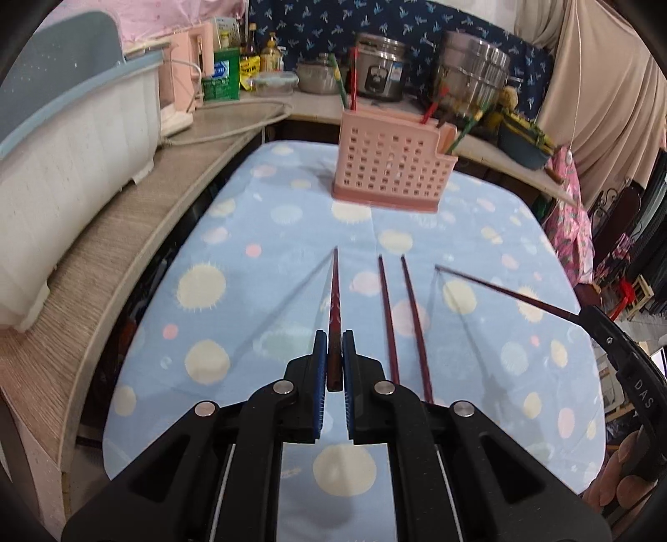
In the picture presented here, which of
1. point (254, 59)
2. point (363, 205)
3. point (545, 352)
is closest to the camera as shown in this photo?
point (545, 352)

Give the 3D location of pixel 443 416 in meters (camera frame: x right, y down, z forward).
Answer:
(0.033, 0.044, 0.063)

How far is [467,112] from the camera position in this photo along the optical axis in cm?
67.8

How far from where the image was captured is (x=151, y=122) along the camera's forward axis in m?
0.24

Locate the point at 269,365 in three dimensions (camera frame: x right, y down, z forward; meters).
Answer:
(-0.062, 0.090, 0.226)

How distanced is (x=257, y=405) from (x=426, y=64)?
4.384ft

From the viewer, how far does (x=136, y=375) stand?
189 millimetres

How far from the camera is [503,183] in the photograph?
0.75 meters

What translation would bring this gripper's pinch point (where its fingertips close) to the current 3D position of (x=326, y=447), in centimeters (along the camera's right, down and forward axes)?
(-0.7, 11.8, 5.3)

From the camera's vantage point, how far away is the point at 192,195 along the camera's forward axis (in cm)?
28.9

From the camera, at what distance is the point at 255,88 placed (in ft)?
2.15

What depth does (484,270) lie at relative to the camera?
338mm

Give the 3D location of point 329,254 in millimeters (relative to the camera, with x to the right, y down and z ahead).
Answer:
(-6, -20, 322)

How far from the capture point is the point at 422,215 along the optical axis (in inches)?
15.92

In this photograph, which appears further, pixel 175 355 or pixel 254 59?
pixel 254 59

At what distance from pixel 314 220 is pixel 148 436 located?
13.43 inches

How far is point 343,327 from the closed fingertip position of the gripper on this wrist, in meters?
0.13

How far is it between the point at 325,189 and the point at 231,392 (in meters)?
0.34

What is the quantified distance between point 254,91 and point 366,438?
3.293 feet

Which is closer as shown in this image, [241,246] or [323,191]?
[241,246]

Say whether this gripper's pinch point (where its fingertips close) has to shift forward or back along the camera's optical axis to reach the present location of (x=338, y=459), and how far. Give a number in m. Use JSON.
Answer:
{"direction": "forward", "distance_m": 0.047}

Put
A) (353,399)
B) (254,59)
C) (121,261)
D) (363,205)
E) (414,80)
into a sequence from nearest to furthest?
(353,399), (121,261), (363,205), (254,59), (414,80)

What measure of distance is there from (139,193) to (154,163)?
9.1 centimetres

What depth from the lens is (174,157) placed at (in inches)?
13.19

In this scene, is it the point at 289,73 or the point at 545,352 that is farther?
the point at 289,73

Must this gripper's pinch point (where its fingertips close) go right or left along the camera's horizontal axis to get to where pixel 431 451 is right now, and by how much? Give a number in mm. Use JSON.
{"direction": "right", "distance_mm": 23}

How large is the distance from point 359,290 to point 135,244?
0.861 feet
